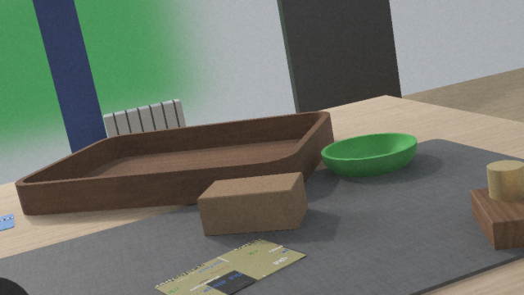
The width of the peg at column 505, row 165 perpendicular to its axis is 0.022 metres.
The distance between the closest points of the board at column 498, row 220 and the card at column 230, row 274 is 0.112 metres.
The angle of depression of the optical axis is 13 degrees.
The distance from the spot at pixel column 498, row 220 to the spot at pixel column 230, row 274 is 0.165 metres.
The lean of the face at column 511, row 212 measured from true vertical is 90 degrees.
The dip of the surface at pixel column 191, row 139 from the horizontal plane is 90 degrees.
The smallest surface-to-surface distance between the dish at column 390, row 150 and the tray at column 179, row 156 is 0.011 metres.
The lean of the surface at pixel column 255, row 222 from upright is 0 degrees.
